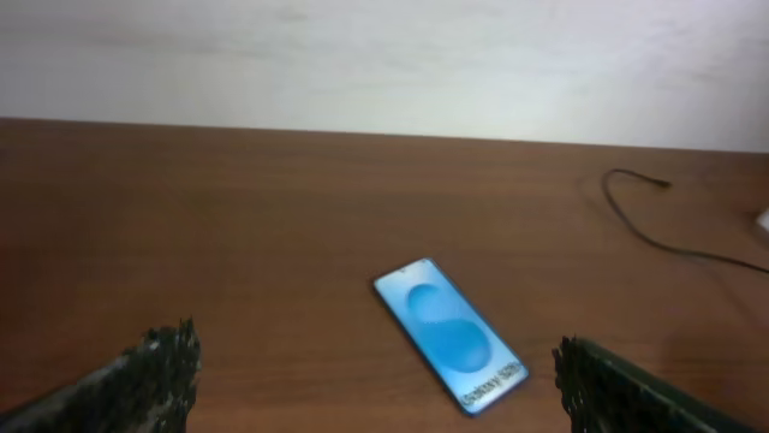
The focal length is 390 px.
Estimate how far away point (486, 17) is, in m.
0.529
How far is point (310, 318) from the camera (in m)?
0.379
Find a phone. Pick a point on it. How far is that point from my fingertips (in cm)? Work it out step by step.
Where the fingertips would meet: pixel (381, 356), depth ≈ 9.5 cm
Phone: pixel (478, 368), depth ≈ 34.8 cm
Ahead = object depth - fingertip depth = 34.8 - 9.5 = 25.3 cm
Right of the fingertips ≈ 8.5 cm
Down from the fingertips ≈ 10.1 cm
Total distance = sqrt(ahead^2 + right^2 + down^2) = sqrt(25.3^2 + 8.5^2 + 10.1^2) = 28.5 cm
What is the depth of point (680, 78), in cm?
61.4
